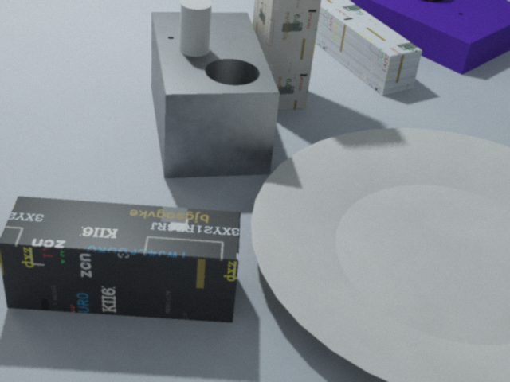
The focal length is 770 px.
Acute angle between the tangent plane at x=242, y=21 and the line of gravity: 90°
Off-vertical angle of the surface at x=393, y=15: 1°
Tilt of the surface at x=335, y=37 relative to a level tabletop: 90°
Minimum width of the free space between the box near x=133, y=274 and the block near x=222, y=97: 0.091m
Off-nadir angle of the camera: 53°
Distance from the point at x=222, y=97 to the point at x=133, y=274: 0.149m
